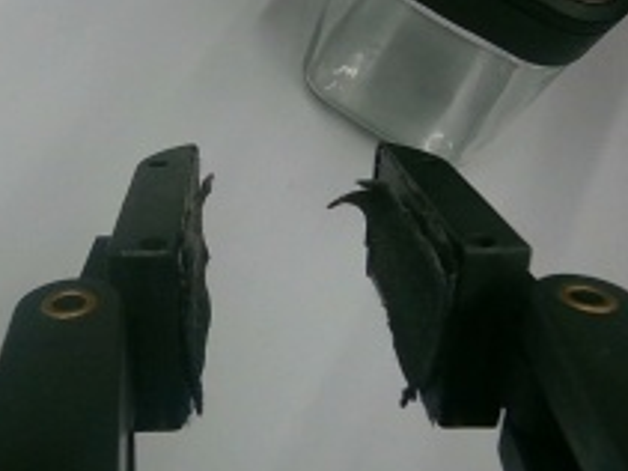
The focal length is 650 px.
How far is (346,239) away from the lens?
0.220 meters

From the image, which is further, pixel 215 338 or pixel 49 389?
pixel 215 338

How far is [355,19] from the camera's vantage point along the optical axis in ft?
0.655

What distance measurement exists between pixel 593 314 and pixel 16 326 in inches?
2.53

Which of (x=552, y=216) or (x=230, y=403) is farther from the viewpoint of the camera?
(x=552, y=216)

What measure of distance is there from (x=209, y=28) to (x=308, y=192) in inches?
2.96

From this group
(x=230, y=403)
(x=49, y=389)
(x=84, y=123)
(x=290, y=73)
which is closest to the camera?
(x=49, y=389)

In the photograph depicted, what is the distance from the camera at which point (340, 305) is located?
21.0cm

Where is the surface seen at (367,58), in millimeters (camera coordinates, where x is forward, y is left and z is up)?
(210, -17, 57)

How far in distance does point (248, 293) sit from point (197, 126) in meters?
0.062

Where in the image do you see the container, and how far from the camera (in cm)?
[459,16], 17.1 cm

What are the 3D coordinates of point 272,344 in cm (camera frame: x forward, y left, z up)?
(19.9, 1.3, -3.3)

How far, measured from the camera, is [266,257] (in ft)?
0.687

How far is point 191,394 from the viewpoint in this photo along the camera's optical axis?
8.4 centimetres

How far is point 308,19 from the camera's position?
0.826 feet

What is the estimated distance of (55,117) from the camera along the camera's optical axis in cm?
20.8

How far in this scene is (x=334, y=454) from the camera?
0.192 metres

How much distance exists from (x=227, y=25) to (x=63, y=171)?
0.282 ft
